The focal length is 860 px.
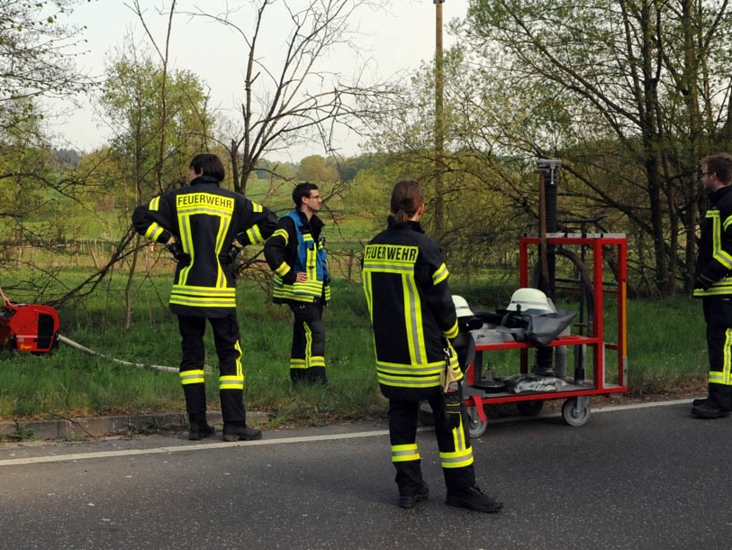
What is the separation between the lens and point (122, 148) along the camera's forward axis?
507 inches

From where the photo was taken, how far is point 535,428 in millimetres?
6780

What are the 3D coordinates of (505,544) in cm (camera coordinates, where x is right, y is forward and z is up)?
(68, 420, -130)

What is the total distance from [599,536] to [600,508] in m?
0.48

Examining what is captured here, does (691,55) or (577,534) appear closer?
(577,534)

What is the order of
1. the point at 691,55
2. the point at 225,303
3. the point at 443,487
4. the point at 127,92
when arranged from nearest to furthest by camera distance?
1. the point at 443,487
2. the point at 225,303
3. the point at 127,92
4. the point at 691,55

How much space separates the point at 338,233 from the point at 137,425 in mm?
7447

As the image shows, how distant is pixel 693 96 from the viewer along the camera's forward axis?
1687 cm

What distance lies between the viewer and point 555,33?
17759 mm

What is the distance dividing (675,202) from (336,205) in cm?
902

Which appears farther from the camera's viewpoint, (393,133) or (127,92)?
(393,133)

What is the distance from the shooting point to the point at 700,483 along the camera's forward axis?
5.28 meters

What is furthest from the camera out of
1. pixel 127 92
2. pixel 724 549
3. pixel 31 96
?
pixel 127 92

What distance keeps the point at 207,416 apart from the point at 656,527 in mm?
3580

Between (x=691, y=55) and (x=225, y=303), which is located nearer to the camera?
(x=225, y=303)

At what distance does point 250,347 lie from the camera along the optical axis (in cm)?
1252

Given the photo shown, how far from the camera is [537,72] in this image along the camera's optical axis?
17.8 m

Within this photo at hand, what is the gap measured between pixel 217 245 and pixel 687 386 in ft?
16.5

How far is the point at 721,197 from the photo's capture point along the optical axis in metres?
7.34

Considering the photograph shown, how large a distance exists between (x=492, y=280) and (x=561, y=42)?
527 cm

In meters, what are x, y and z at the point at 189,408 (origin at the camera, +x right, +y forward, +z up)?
(-1.28, 6.25, -0.97)

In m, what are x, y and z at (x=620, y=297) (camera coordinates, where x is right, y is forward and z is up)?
(2.07, 7.07, -0.18)

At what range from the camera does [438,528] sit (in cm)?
442
